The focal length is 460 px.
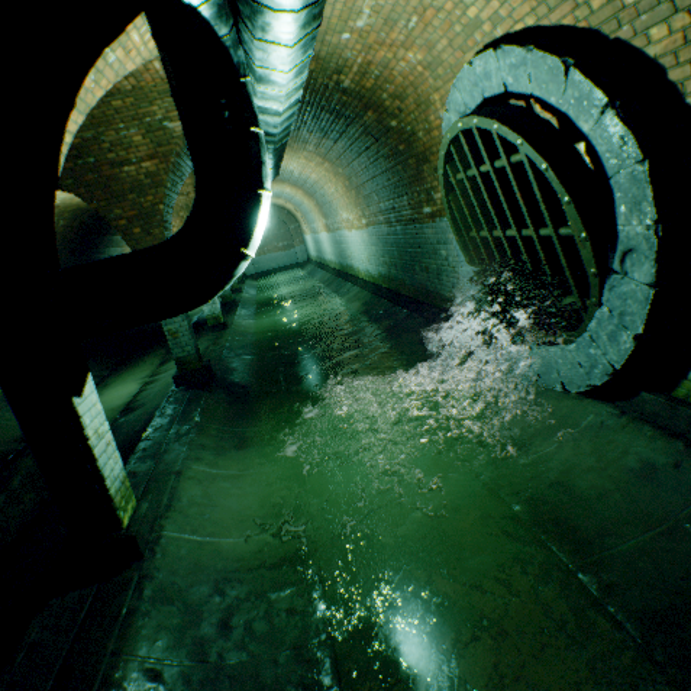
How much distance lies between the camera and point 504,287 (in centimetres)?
574

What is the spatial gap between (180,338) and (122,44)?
17.4 ft

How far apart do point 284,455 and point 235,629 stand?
2550 mm

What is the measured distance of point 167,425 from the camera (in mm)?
6605

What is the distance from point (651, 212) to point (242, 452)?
15.8ft

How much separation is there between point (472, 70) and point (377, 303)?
804cm

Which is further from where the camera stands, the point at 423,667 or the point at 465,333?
the point at 465,333

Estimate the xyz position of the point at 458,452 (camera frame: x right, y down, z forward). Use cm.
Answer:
(119, 113, 497)

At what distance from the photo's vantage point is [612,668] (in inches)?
105

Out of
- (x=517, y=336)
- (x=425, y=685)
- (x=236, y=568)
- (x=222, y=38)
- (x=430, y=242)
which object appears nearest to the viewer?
(x=425, y=685)

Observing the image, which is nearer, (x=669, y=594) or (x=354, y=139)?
(x=669, y=594)

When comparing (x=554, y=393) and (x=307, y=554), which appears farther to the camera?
(x=554, y=393)

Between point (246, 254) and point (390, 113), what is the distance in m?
4.45

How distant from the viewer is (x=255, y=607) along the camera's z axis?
337 centimetres

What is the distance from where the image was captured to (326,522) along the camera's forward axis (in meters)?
4.44

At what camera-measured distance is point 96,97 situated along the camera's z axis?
3845 millimetres

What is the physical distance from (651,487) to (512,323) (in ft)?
8.39

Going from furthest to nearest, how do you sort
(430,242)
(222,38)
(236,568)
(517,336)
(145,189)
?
(430,242) > (145,189) > (517,336) > (236,568) > (222,38)

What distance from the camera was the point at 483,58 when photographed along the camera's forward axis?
167 inches

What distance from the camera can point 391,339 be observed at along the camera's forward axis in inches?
371

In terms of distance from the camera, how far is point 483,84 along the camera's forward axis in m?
4.45

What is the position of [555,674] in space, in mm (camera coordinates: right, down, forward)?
(1178, 1851, 2687)

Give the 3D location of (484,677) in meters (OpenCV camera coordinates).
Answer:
(0.80, 1.92, 2.74)
